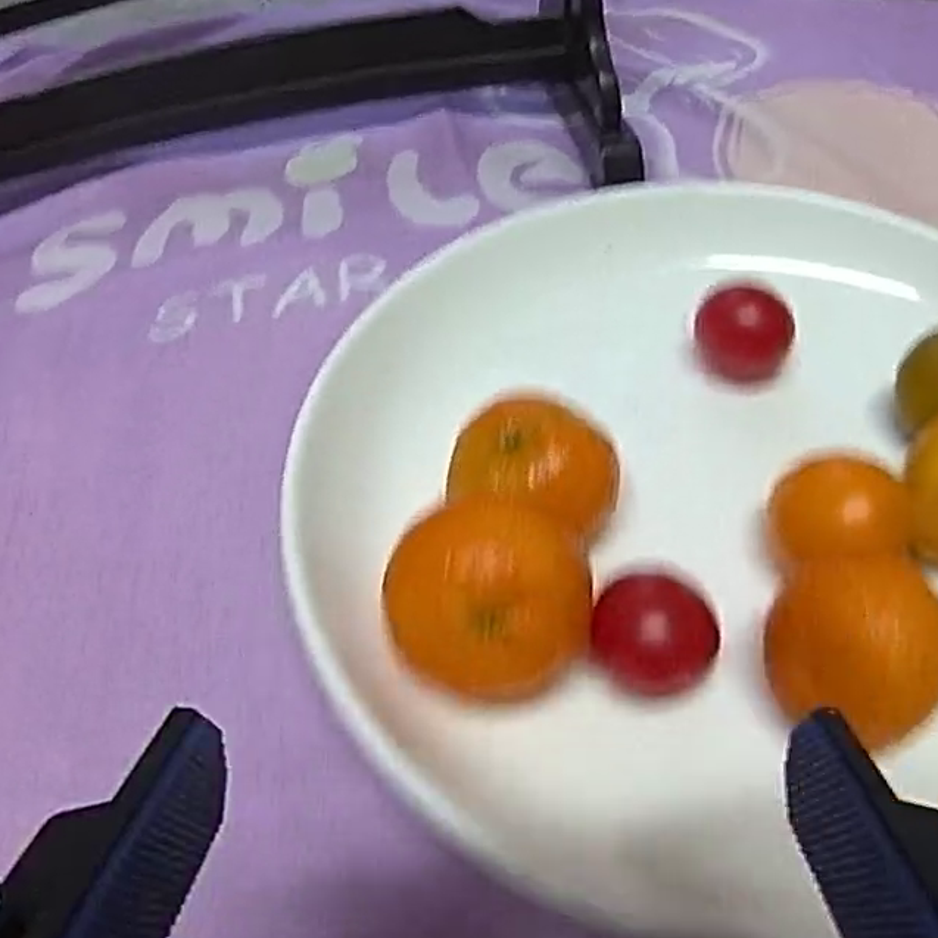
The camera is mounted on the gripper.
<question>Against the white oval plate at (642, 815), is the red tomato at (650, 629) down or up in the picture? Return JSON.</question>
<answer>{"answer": "up"}</answer>
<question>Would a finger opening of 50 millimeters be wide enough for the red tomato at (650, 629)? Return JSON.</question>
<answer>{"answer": true}</answer>
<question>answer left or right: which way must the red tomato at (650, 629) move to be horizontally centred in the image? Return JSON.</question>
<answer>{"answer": "left"}</answer>
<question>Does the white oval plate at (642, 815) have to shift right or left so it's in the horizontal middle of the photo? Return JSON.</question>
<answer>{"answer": "left"}</answer>
